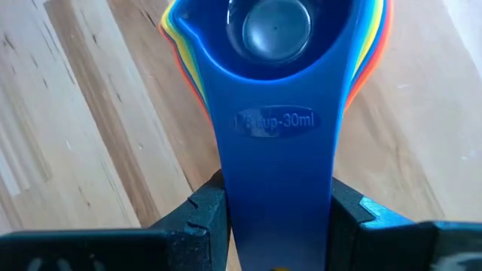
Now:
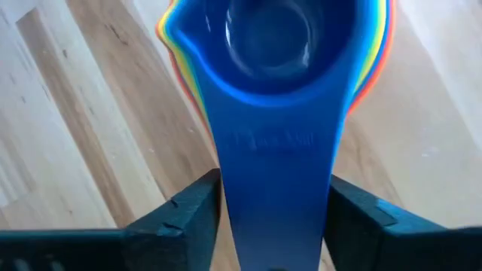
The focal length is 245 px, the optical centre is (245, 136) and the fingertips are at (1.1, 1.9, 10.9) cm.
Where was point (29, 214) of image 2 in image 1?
[43, 205]
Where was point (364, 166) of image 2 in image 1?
[402, 165]
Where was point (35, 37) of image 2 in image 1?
[64, 20]
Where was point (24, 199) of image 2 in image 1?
[38, 189]
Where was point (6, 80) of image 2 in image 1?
[27, 62]
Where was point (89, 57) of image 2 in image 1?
[122, 44]
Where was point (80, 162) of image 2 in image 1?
[103, 152]
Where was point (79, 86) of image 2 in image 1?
[108, 73]
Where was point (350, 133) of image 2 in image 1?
[389, 132]
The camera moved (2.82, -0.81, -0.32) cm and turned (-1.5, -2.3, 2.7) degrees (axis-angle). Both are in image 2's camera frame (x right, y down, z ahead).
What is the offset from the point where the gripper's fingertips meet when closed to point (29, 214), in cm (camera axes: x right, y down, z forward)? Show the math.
Match in image 1: (43, 205)
Lens distortion: small
With the camera's turn undone = (43, 205) rotated by (1.5, 2.3, -2.7) degrees = (64, 205)
Disparity in x = 64 − 29 = 35 px
Pixels from centre = 64 − 245 = -181 px
Depth = (focal length × move right − pixels from centre × move ahead) ÷ disparity = (245 × 2.82 − (-181) × (-0.32)) ÷ 35 = (690.9 − 57.92) ÷ 35 = 632.98 ÷ 35 = 18.1 cm
Right of the camera ≈ -16.2 cm
Down from the camera ≈ 5.9 cm
From the fingertips = (right, down, depth) − fingertips = (-16.2, 5.9, 18.1) − (1.1, 1.9, 10.9) = (-17.3, 4.0, 7.2) cm
Between the fingers? no
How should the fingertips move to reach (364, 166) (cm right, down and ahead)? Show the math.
Match in image 1: (402, 165)
Lens distortion: small
With the camera's turn undone = (402, 165) rotated by (1.5, 2.3, -2.7) degrees = (417, 151)
Disparity in x = 417 − 364 = 53 px
Pixels from centre = 417 − 245 = 172 px
Depth = (focal length × move right − pixels from centre × move ahead) ÷ disparity = (245 × 2.82 − 172 × (-0.32)) ÷ 53 = (690.9 − (-55.04)) ÷ 53 = 745.94 ÷ 53 = 14.1 cm
Right of the camera = (x − centre x) × depth ÷ focal length = (364 − 245) × 14.1 ÷ 245 = 6.8 cm
Down from the camera = (y − centre y) × depth ÷ focal length = (166 − 136) × 14.1 ÷ 245 = 1.7 cm
From the fingertips = (right, down, depth) − fingertips = (6.8, 1.7, 14.1) − (1.1, 1.9, 10.9) = (5.7, -0.2, 3.2) cm
Between the fingers? no
